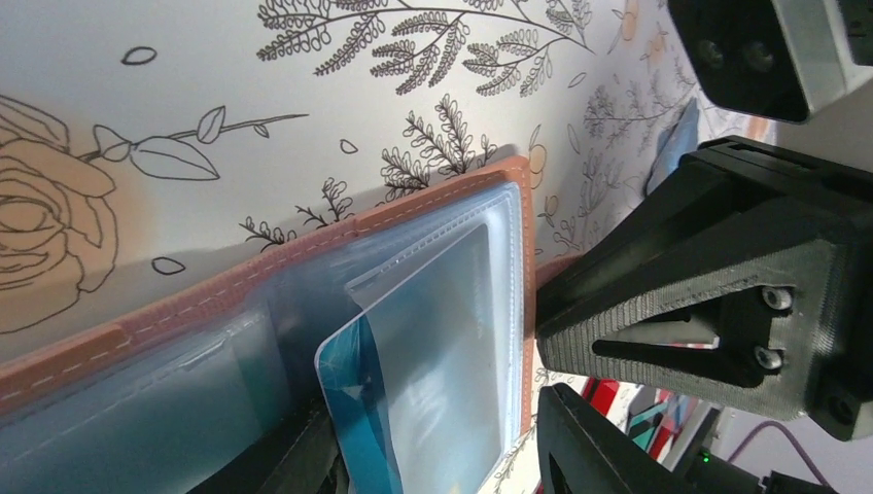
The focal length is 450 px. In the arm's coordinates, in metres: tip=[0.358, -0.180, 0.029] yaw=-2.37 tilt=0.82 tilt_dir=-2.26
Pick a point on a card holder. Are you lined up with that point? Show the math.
Card holder: pixel (168, 400)
Going straight down, the gripper lands at: (418, 389)
Error right in the image ≈ -0.046 m
Error up in the image ≈ 0.021 m (measured parallel to the ground, though from here the point appears below the landing spot)
Image right, in the arm's axes = (cos(yaw), sin(yaw)) = (cos(-2.37), sin(-2.37)) = (-0.717, -0.697)
Image up, in the arm's axes = (-sin(yaw), cos(yaw)) = (0.697, -0.717)
Move = error right · image right + error up · image up = -0.046 · (-0.717, -0.697) + 0.021 · (0.697, -0.717) = (0.048, 0.017) m
New position = tip + move = (0.358, -0.180) + (0.048, 0.017) = (0.406, -0.163) m
Length of the move = √(0.048² + 0.017²) = 0.051 m
Lined up (within 0.02 m)? 0.051 ≥ 0.02, so no
